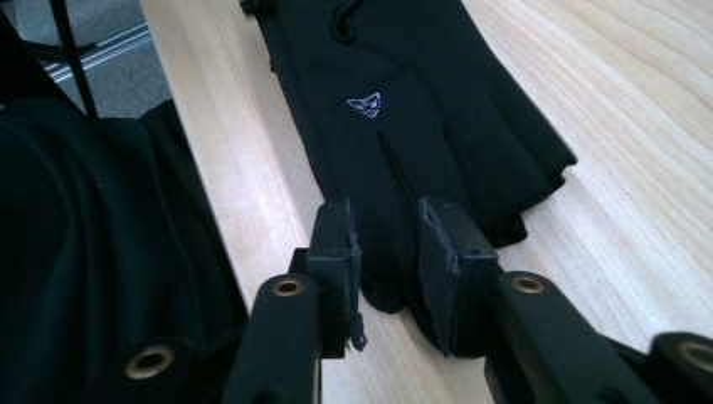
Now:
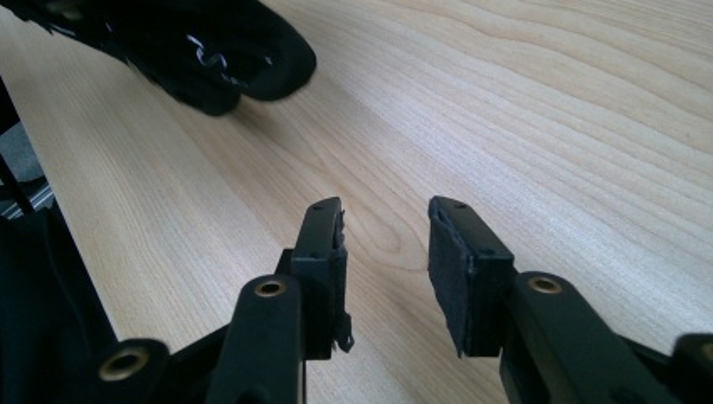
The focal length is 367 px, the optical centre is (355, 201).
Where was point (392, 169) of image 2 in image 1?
[583, 244]
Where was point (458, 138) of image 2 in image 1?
[664, 235]
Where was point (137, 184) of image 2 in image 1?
[284, 157]
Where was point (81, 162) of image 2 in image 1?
[219, 108]
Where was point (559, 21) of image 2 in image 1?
out of view
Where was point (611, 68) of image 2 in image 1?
out of view
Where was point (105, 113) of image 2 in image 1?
[249, 57]
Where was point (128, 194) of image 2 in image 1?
[274, 166]
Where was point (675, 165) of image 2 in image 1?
out of view
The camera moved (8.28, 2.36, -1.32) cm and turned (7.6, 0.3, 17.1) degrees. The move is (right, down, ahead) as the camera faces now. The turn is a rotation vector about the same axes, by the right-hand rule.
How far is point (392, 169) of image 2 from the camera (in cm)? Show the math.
In image 1: (583, 244)
Lens distortion: small
Corrected for the turn = (583, 244) rotated by (-7.6, -0.3, -17.1) degrees = (593, 223)
Shift in x = 593 - 392 = 201 px
Pixels from centre = 593 - 355 = 238 px
Depth = (focal length * move right - pixels from centre * move ahead) / shift = (367 * 8.28 - 238 * (-1.32)) / 201 = (3038.76 - (-314.16)) / 201 = 3352.92 / 201 = 16.7 cm
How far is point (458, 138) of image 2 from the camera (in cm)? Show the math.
In image 1: (664, 235)
Lens distortion: small
Corrected for the turn = (664, 235) rotated by (-7.6, -0.3, -17.1) degrees = (666, 191)
Shift in x = 666 - 458 = 208 px
Pixels from centre = 666 - 355 = 311 px
Depth = (focal length * move right - pixels from centre * move ahead) / shift = (367 * 8.28 - 311 * (-1.32)) / 208 = (3038.76 - (-410.52)) / 208 = 3449.28 / 208 = 16.6 cm
